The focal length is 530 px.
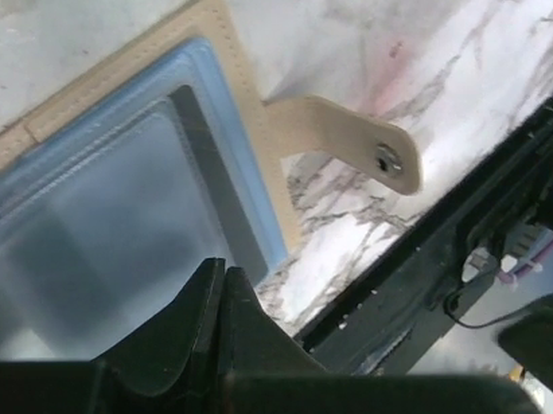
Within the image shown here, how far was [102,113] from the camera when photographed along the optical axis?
11.9 centimetres

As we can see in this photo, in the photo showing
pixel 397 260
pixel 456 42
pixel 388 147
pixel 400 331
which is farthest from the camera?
pixel 400 331

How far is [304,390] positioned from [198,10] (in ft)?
0.385

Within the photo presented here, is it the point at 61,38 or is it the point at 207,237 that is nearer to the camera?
the point at 61,38

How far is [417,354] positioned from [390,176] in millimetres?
262

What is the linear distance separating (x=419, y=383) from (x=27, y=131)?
0.349ft

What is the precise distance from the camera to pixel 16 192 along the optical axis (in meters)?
0.112

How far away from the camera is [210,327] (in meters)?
0.097

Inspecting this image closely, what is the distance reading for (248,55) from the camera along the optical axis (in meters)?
0.151

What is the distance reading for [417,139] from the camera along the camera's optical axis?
239 millimetres

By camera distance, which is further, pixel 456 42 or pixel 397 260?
pixel 397 260

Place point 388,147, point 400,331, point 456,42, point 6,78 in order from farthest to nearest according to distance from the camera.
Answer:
point 400,331
point 456,42
point 388,147
point 6,78

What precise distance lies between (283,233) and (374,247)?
0.269ft

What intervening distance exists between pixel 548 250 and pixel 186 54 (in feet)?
1.436

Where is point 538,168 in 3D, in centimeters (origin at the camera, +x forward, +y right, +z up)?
(34.7, 16.8, 2.4)

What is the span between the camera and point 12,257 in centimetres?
11.5

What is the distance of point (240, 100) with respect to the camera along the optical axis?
6.04 inches

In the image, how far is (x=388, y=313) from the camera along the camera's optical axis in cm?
31.2

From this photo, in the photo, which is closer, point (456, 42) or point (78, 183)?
point (78, 183)

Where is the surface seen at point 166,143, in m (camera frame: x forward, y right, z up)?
(0.132, -0.028, 0.016)

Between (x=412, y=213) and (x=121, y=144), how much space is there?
0.598 ft

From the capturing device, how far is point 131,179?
0.423 feet

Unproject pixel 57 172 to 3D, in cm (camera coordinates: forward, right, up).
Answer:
(11.6, -4.9, 0.8)
